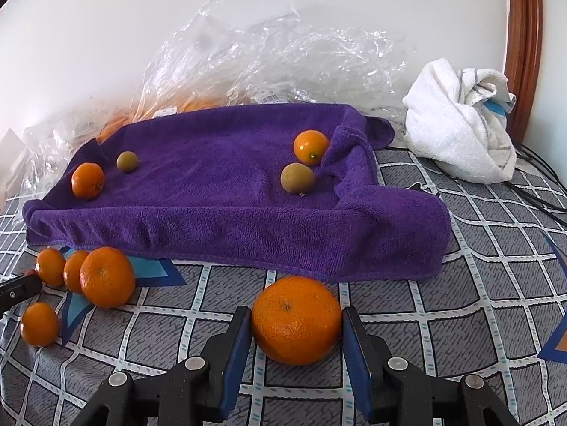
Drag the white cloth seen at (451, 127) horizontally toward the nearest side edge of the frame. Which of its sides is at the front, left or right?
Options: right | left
right
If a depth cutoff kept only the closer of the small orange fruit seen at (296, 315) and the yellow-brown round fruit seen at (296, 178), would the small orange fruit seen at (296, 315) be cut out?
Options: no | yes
no
